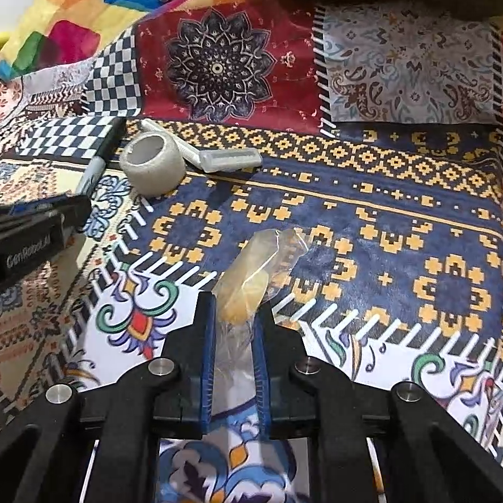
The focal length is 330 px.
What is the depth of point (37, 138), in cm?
30.7
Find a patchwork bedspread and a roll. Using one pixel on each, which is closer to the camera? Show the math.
Patchwork bedspread: pixel (460, 178), depth ≈ 15.8 cm
Roll: pixel (152, 163), depth ≈ 18.5 cm
Compare the depths: 15.8 < 18.5
Closer: patchwork bedspread
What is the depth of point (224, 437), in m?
0.115
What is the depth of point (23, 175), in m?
0.265
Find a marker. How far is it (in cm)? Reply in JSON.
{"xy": [87, 185], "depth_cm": 22.4}
